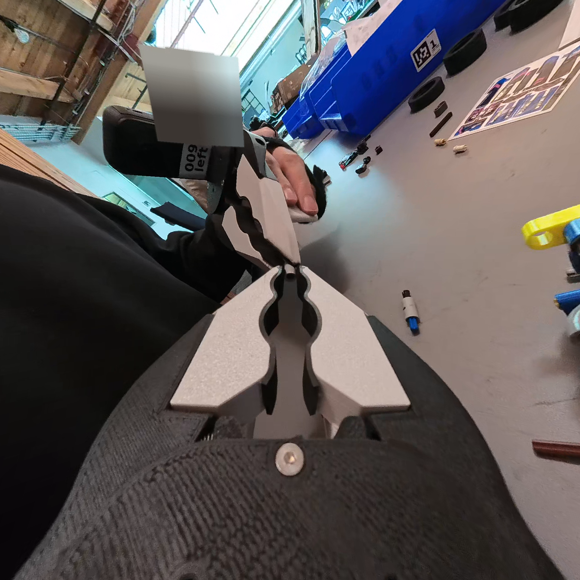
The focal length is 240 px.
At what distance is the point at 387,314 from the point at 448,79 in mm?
373

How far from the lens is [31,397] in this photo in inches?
5.99

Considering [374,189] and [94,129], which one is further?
[94,129]

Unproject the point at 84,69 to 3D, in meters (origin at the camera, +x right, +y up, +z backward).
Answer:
(-3.079, 3.310, -3.645)

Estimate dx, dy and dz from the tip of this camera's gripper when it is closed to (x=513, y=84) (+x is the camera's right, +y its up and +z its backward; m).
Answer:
(0.208, 0.177, -0.074)

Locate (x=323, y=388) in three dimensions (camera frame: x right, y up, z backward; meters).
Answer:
(0.009, -0.028, -0.069)

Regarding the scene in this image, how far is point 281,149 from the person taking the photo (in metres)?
0.217

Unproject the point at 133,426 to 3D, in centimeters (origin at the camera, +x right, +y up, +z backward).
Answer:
(-3.8, -3.3, -5.8)

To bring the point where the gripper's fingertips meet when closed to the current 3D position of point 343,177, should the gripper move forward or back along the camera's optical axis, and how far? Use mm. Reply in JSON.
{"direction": "forward", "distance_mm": 240}

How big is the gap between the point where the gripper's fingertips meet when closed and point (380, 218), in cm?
14.7

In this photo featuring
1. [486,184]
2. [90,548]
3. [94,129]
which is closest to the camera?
[90,548]

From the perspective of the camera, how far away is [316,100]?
1.810ft

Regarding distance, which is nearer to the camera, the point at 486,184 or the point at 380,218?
the point at 486,184

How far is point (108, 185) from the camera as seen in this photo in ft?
12.750

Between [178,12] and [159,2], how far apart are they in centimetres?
71.6

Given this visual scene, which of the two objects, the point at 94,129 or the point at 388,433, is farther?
the point at 94,129

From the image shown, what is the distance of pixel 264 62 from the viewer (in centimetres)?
445.3

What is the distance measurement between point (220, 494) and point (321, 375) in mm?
37

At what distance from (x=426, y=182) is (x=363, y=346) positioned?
0.726 feet

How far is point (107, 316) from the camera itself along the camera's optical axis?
21.0 cm

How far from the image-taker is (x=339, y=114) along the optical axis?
1.430ft

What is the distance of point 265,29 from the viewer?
4273 millimetres

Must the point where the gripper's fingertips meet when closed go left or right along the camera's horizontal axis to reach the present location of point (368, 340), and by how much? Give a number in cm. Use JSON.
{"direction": "right", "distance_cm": 2.7}

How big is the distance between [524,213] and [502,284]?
53mm

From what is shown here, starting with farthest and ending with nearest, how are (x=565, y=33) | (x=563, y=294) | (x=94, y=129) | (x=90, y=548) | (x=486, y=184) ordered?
(x=94, y=129) → (x=565, y=33) → (x=486, y=184) → (x=563, y=294) → (x=90, y=548)

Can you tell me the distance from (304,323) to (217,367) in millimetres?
47

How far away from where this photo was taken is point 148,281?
266 millimetres
